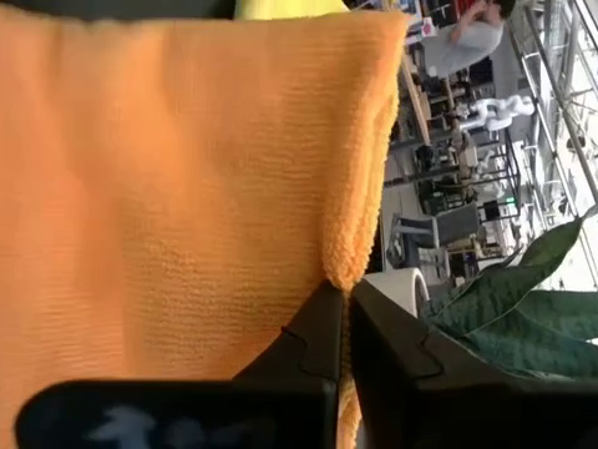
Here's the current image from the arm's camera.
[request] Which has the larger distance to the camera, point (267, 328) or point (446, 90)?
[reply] point (446, 90)
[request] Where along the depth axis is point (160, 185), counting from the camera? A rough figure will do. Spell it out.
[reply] fourteen centimetres
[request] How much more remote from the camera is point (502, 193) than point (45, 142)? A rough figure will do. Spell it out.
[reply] three hundred seventy-nine centimetres
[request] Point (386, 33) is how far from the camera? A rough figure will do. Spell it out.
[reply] twelve centimetres
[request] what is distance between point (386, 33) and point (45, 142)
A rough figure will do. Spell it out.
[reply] twelve centimetres
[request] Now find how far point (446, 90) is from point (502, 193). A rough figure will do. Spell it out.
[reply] one hundred twenty-eight centimetres
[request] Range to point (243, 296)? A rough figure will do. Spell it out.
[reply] thirteen centimetres
